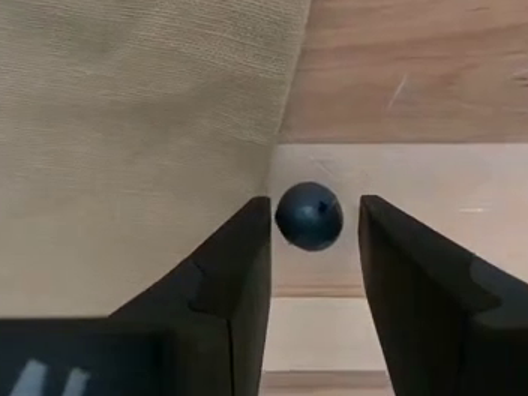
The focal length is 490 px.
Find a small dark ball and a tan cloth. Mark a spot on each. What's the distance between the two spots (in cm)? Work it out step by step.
Small dark ball: pixel (306, 212), depth ≈ 10.7 cm
Tan cloth: pixel (47, 9), depth ≈ 8.8 cm
Gap across the image ≈ 6.3 cm
Depth gap = 10.7 - 8.8 = 1.9 cm
Straight-line distance = sqrt(gap across the image^2 + depth gap^2) = sqrt(6.3^2 + 1.9^2) = 6.6 cm
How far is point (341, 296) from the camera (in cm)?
14.0
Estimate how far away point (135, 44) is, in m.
0.093
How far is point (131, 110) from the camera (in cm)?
10.0
